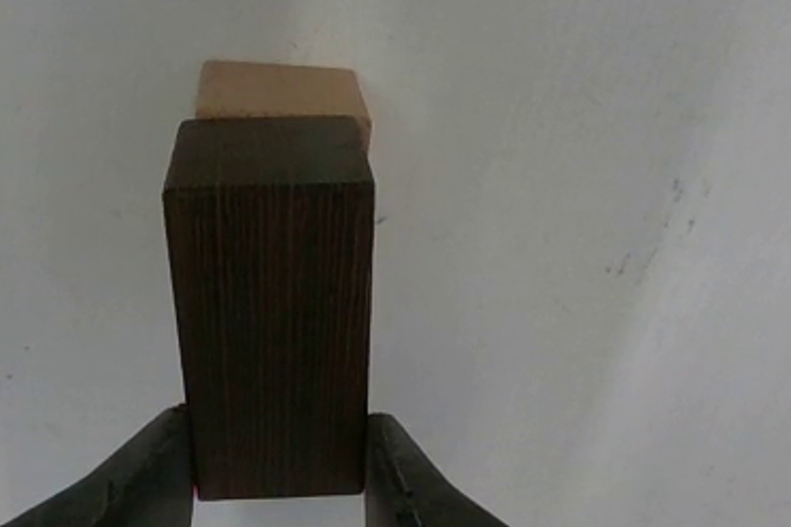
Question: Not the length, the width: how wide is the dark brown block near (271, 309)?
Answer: Just about 3 cm.

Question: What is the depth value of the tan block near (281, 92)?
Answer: Somewhere near 15 cm.

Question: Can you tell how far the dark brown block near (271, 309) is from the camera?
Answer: Roughly 13 cm from the viewpoint.

